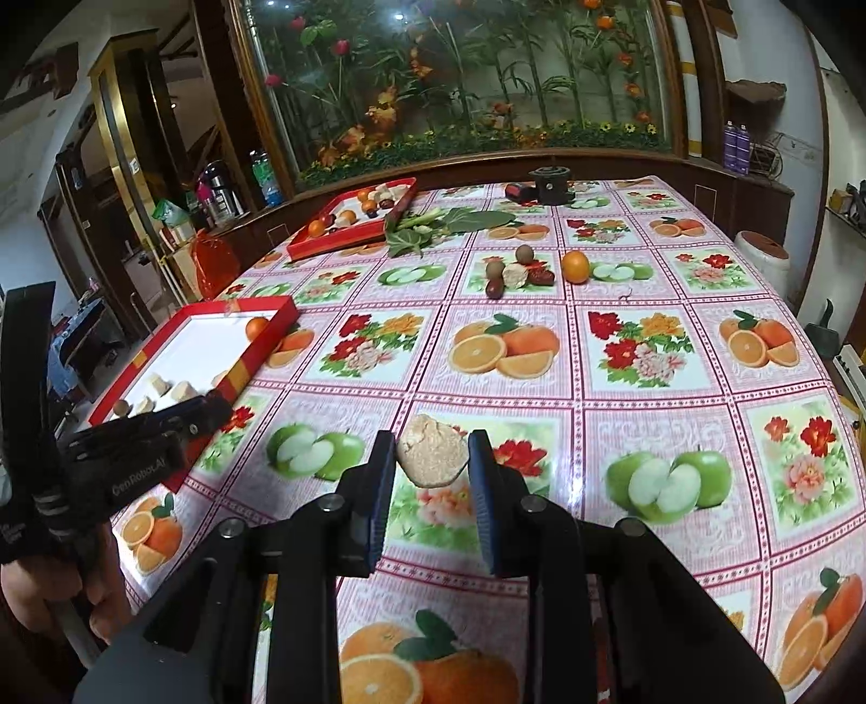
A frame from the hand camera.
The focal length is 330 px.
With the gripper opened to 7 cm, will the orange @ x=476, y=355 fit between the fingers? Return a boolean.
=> true
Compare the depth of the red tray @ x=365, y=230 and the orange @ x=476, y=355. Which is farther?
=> the red tray
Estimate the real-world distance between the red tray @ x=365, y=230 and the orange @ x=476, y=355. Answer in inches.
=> 13.3 in
